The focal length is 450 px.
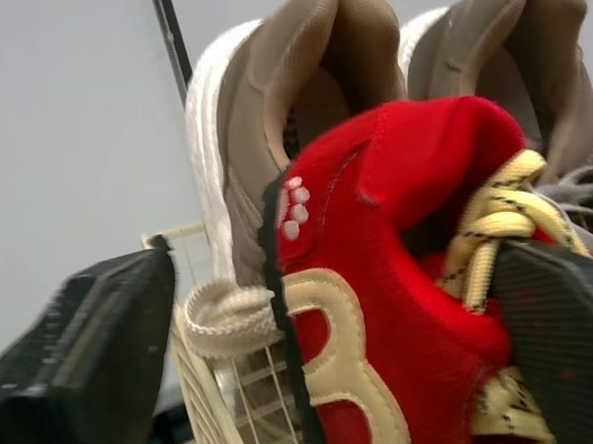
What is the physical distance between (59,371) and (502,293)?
8.0cm

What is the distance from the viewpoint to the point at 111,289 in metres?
0.072

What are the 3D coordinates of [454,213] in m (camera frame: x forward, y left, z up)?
(0.106, -0.038, 0.002)

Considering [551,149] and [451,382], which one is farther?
[551,149]

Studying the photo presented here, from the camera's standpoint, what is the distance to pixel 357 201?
0.096 meters

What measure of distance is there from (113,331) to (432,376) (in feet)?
0.199

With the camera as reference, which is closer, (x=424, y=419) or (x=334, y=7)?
(x=424, y=419)

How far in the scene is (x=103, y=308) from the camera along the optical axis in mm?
67

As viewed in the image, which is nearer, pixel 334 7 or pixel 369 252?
pixel 369 252

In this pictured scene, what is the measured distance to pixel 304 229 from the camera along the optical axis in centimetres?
10.6

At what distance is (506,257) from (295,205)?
0.047m

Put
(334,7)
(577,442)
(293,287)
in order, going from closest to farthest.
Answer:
(577,442)
(293,287)
(334,7)

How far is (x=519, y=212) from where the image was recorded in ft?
0.300

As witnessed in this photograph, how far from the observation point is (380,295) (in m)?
0.095

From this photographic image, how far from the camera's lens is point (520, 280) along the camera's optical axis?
8.4 centimetres

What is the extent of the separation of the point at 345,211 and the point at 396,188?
0.012 metres

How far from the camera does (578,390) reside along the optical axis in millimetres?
70

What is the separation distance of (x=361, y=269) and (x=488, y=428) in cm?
4.1

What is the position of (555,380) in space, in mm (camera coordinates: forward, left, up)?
(75, -44, -27)

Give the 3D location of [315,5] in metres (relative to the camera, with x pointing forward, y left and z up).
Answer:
(0.148, -0.006, 0.073)

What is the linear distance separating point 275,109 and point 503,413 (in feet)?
0.389

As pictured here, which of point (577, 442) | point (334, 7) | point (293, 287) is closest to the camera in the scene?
point (577, 442)

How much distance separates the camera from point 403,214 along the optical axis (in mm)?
94
